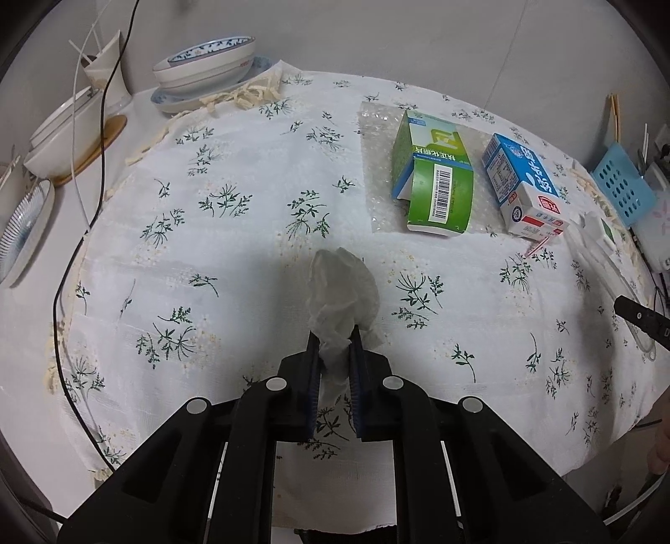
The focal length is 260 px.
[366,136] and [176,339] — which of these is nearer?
[176,339]

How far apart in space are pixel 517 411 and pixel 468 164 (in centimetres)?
19.0

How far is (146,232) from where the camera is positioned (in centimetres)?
17.4

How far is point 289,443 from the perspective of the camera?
12.3 centimetres

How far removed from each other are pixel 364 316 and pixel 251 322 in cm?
7.7

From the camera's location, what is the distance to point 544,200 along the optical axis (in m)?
0.170

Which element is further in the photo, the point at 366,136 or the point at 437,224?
the point at 366,136

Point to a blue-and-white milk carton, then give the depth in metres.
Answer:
[524,184], 0.172 metres

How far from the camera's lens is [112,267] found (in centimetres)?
15.5

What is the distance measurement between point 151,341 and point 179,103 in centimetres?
28.8

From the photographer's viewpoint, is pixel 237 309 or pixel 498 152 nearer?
pixel 237 309

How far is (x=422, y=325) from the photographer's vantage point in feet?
0.531

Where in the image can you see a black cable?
(70, 264)

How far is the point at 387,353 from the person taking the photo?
0.152 m

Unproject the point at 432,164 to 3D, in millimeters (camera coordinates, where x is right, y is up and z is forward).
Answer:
(69, 78, 160)

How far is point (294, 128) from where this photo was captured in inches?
9.64

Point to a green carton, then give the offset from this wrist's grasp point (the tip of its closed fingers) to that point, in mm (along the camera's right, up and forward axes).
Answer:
(436,176), offset (72, 104, 30)

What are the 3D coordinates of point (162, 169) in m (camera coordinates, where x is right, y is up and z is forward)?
(-0.175, 0.108, 0.205)

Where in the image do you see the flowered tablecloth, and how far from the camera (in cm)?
(218, 260), 17.0 cm

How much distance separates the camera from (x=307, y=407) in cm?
7.2

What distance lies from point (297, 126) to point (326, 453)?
296 millimetres

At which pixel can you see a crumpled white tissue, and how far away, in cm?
[341,289], 10.9 cm
